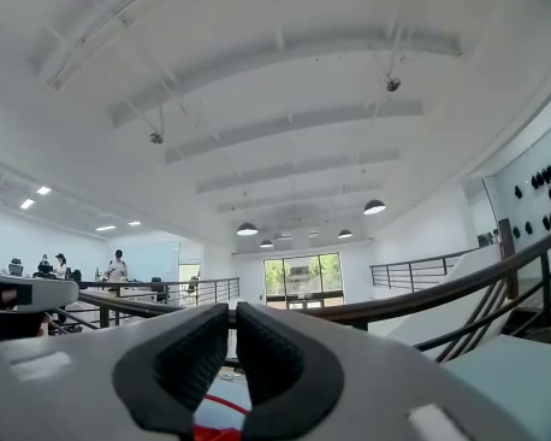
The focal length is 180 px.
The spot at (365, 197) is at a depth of 3.22 meters.
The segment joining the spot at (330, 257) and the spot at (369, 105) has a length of 3.31 meters.
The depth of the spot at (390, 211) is 2.94 meters.
